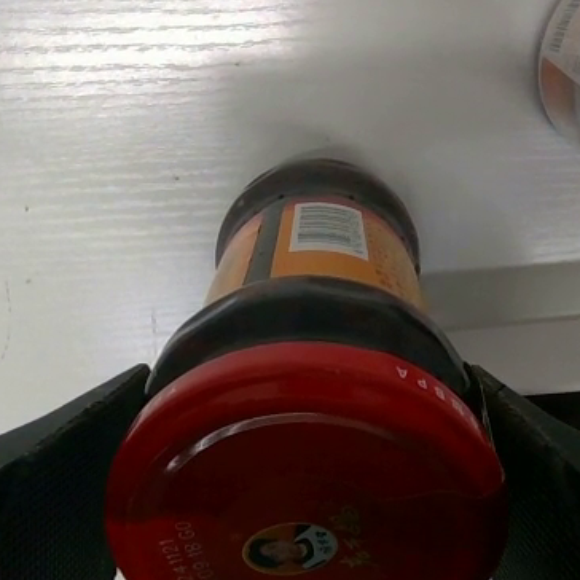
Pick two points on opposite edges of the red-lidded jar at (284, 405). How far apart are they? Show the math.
True size ≈ 6.4 cm
Edges: (165, 350), (504, 509)
Apparent size = √((504 - 165)² + (509 - 350)²) = 374 px
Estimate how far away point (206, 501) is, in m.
0.10
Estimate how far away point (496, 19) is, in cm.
18.8
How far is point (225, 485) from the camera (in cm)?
9.3
